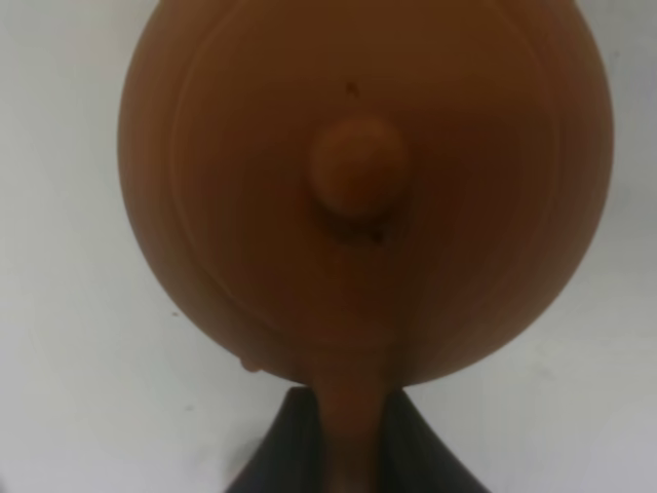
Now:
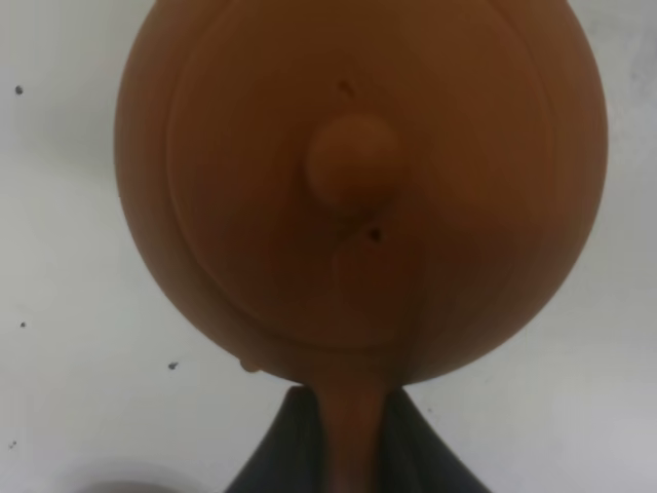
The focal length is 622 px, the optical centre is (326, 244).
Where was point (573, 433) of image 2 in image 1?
out of view
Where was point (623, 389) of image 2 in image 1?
out of view
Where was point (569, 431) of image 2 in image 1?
out of view
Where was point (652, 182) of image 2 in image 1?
out of view
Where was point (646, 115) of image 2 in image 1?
out of view
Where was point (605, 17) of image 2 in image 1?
out of view
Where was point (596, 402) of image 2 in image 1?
out of view
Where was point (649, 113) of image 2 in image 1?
out of view
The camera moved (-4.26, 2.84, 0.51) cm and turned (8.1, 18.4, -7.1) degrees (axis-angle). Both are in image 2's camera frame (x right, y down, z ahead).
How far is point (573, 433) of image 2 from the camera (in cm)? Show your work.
Same point in image 1: out of view, so can't triangulate
Depth by eye ≈ 26.4 cm
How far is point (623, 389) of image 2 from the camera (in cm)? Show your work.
Same point in image 1: out of view, so can't triangulate
Depth by eye ≈ 25.1 cm
